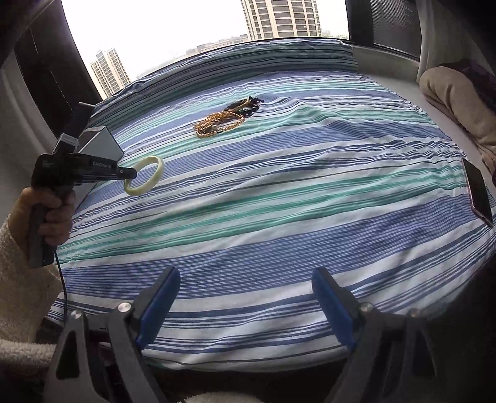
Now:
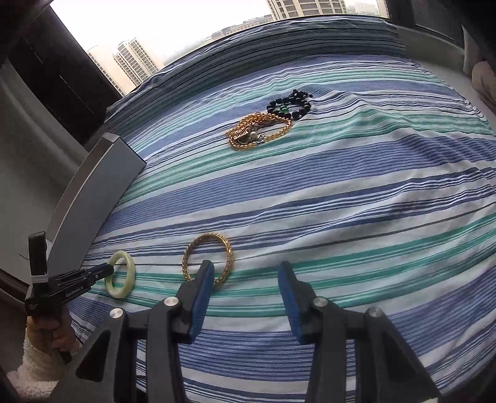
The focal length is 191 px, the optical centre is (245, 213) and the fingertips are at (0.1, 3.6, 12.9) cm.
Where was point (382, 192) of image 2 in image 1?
[309, 155]
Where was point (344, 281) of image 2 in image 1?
[279, 207]
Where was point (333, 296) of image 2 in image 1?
[271, 217]
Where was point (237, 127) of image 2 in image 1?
[203, 122]
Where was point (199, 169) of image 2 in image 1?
[170, 152]
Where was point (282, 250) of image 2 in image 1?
[231, 190]
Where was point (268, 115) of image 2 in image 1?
[228, 113]
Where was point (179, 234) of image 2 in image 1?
[151, 195]
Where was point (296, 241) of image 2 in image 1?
[240, 184]
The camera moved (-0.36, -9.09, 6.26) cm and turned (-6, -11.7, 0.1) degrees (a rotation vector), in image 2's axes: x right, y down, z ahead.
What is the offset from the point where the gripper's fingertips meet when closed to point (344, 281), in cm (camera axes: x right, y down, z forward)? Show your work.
Match in image 1: (279, 207)
Lens distortion: too large to triangulate
Depth ≈ 14.6 cm
Right of the camera ≈ 8.8 cm
Down from the camera ≈ 6.0 cm
Offset = (right, down, depth) - fingertips = (8.8, 6.0, 14.6) - (0.1, 3.6, 12.9) = (8.7, 2.4, 1.7) cm
Between the fingers? no
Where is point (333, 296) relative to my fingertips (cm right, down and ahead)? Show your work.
Match in image 1: (271, 217)
Lens distortion: too large to triangulate
Depth ≈ 14.4 cm
Right of the camera ≈ 7.8 cm
Down from the camera ≈ 7.3 cm
Offset = (right, down, depth) - fingertips = (7.8, 7.3, 14.4) - (0.1, 3.6, 12.9) = (7.7, 3.7, 1.5) cm
Between the fingers? no
